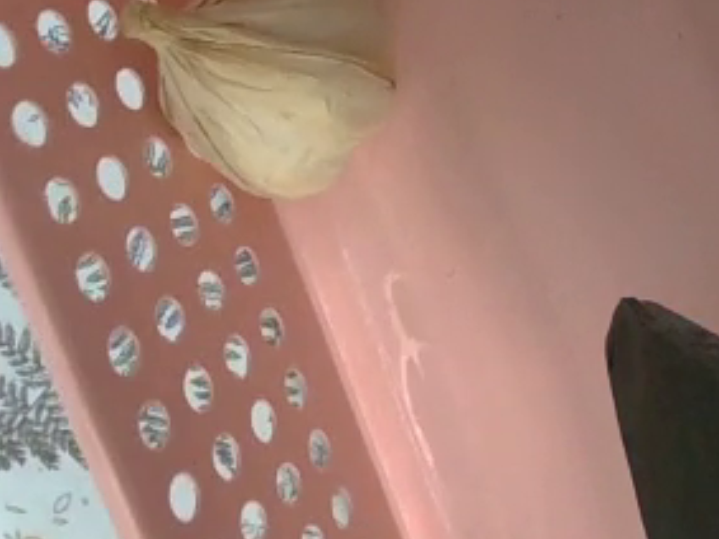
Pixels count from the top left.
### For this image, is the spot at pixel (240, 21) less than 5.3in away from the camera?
no

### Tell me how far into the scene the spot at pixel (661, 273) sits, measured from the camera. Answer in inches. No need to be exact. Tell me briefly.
Close to 9in.

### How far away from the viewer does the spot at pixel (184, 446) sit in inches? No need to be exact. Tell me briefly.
Its depth is about 8in.

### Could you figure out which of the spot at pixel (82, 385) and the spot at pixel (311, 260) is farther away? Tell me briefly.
That's the spot at pixel (311, 260).

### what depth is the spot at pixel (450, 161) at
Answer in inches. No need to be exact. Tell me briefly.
Depth: 10in.

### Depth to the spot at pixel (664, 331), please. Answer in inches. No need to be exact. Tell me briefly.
Looks like 5in.

